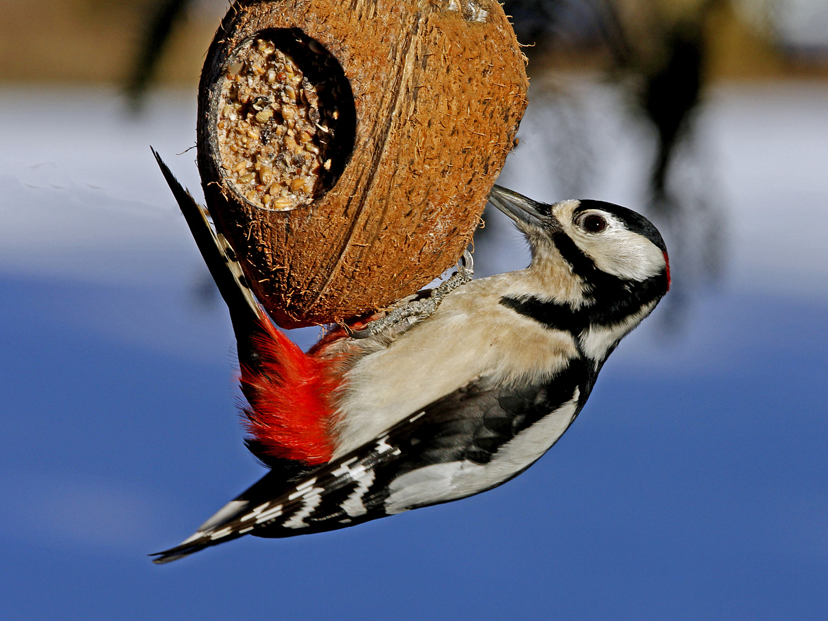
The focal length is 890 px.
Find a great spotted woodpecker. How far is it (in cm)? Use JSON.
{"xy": [429, 376], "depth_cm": 25.5}
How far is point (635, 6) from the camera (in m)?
0.235
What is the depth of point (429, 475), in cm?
25.9
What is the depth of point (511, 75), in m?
0.223
